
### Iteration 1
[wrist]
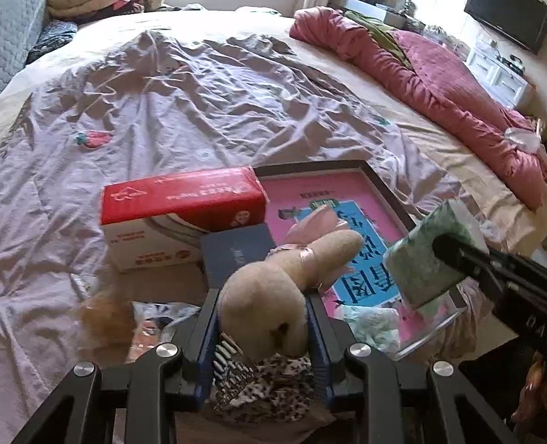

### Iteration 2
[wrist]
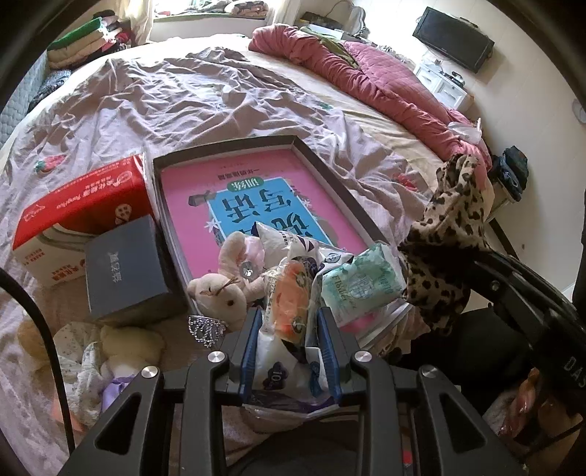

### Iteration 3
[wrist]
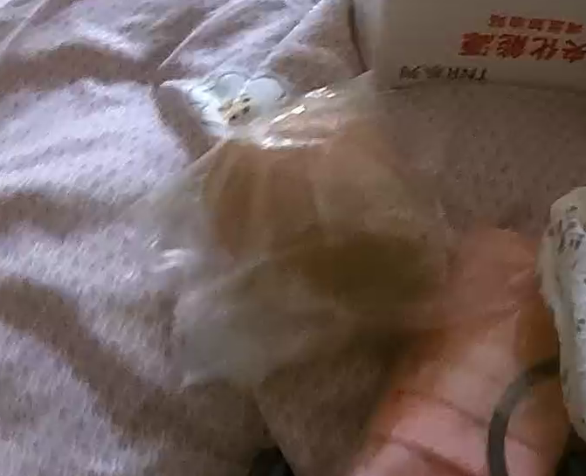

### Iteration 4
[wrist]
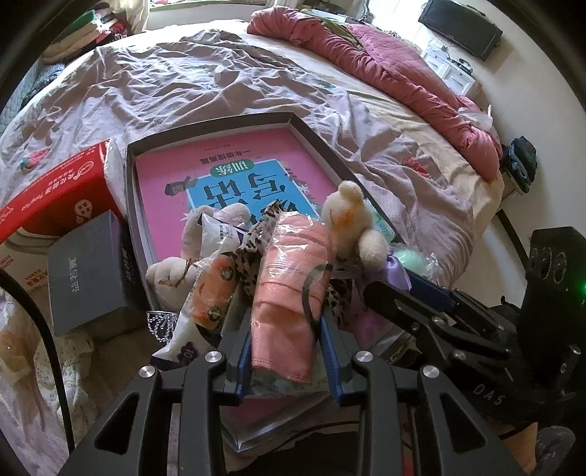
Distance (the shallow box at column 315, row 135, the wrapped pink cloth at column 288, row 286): 22 centimeters.
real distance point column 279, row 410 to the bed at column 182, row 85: 52 centimeters.
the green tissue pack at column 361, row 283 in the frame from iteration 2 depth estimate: 19 centimeters.
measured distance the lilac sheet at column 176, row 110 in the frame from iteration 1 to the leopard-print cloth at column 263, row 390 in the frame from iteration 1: 51 centimeters.
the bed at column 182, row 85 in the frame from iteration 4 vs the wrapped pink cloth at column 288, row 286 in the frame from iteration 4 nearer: The wrapped pink cloth.
